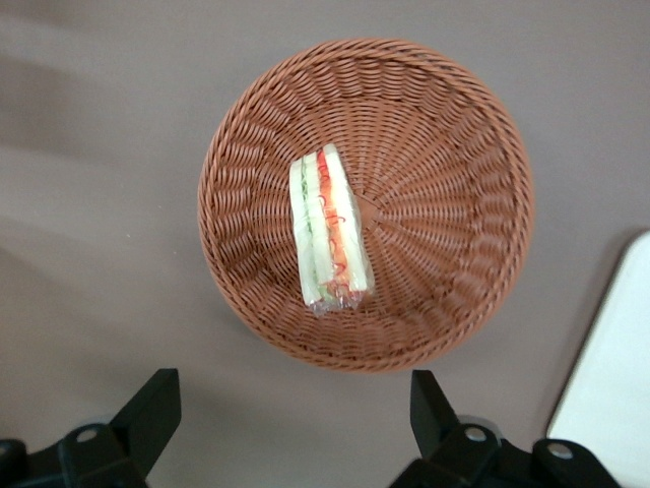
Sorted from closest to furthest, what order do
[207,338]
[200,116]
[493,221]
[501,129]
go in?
[501,129] → [493,221] → [200,116] → [207,338]

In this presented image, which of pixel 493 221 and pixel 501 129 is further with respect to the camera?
pixel 493 221

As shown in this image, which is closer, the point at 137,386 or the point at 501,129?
the point at 501,129

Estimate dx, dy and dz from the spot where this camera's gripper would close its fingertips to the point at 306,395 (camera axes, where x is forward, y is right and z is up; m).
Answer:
(0.272, -0.012, -0.110)

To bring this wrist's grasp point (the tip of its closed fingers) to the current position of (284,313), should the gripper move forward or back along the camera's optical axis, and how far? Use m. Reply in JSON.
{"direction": "forward", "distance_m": 0.226}

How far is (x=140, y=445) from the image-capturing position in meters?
0.12

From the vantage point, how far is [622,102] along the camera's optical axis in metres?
0.37

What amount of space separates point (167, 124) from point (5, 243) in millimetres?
228

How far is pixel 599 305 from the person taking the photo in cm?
39.9

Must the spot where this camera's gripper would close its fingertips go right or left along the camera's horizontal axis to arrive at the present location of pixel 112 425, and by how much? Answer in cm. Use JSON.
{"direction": "left", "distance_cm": 5.0}

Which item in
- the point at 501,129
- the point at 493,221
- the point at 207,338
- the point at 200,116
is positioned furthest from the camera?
the point at 207,338

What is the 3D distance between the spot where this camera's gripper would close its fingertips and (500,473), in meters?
0.09

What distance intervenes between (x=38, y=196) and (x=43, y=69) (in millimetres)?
130

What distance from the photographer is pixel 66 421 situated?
18.17 inches

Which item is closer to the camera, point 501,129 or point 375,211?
point 501,129

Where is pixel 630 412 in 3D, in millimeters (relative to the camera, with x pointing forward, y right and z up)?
(411, 317, -171)

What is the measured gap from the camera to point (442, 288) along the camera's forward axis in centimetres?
38.9

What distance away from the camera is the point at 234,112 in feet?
1.11

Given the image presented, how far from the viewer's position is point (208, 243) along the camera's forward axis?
1.187 ft

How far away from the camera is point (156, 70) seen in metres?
0.39

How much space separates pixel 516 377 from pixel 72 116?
53.9 centimetres

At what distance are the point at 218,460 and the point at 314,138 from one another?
14.85 inches

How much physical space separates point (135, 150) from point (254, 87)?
0.520 ft

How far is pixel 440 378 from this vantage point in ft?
1.38

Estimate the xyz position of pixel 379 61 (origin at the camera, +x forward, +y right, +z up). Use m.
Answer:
(0.330, 0.043, 0.158)

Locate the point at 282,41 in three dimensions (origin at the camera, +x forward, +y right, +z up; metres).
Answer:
(0.380, -0.044, 0.202)

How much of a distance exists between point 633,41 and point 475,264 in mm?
247
